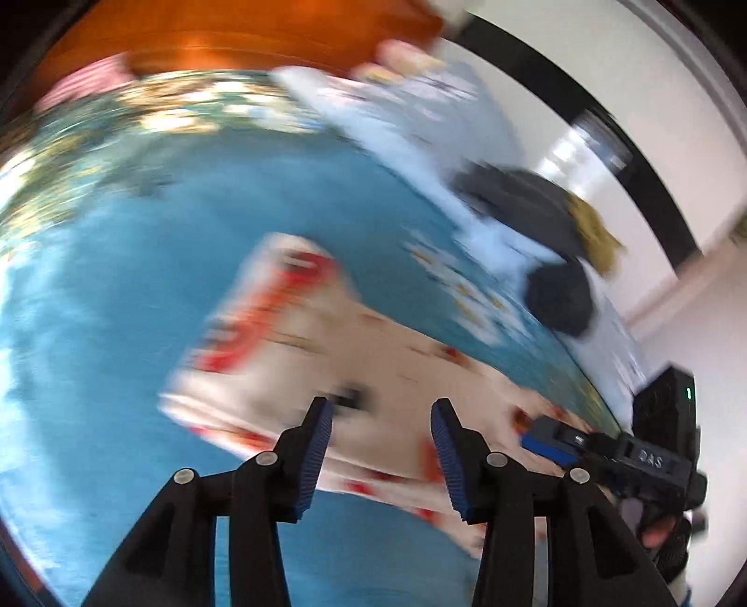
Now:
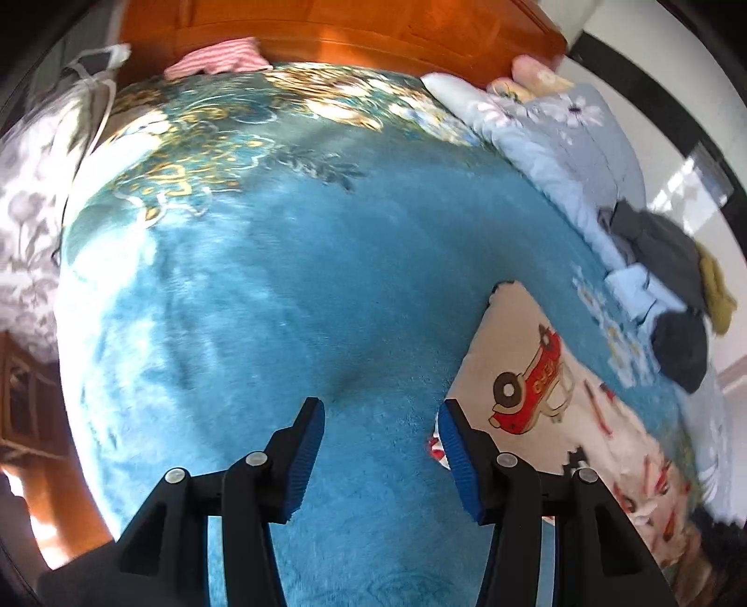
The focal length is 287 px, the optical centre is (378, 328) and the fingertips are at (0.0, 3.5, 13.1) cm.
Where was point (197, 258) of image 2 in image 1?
[33, 291]
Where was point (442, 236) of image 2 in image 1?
[248, 226]
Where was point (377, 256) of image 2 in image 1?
[171, 256]
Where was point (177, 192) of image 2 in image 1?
[26, 232]
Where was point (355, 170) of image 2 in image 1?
[170, 179]
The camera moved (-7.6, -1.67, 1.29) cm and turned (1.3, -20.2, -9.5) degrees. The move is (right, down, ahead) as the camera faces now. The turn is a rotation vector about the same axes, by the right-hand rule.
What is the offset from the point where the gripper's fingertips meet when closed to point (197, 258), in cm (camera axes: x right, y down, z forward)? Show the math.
Same point in image 1: (33, 291)
Lens distortion: too large to triangulate
Depth ≈ 14.5 cm
Right of the camera ≈ -11.0 cm
Down from the camera ≈ -4.2 cm
Offset = (right, down, depth) − fingertips = (-11.0, -4.2, 14.5) − (0.0, 3.5, 13.1) = (-11.0, -7.7, 1.4) cm
If I closed now, would that point be between the fingertips? no
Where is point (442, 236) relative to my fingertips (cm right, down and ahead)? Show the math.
Same point in image 1: (248, 226)
Lens distortion: too large to triangulate
Depth ≈ 23.5 cm
Right of the camera ≈ 5.5 cm
Down from the camera ≈ -8.0 cm
Offset = (right, down, depth) − fingertips = (5.5, -8.0, 23.5) − (0.0, 3.5, 13.1) = (5.5, -11.5, 10.4) cm
If I closed now, would that point be between the fingertips? no
